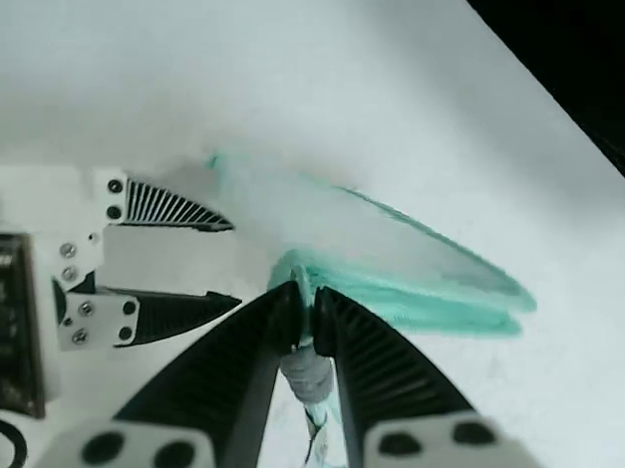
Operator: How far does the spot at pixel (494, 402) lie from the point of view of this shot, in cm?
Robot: 36.4 centimeters.
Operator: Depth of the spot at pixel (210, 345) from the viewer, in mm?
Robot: 107 millimeters.
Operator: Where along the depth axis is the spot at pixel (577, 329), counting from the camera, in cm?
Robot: 39.6 centimeters.
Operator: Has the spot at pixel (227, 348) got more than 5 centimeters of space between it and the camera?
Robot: Yes.
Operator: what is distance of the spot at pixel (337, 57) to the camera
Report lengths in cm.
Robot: 40.5 centimeters.
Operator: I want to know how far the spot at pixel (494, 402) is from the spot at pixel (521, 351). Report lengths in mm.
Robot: 50 millimeters.
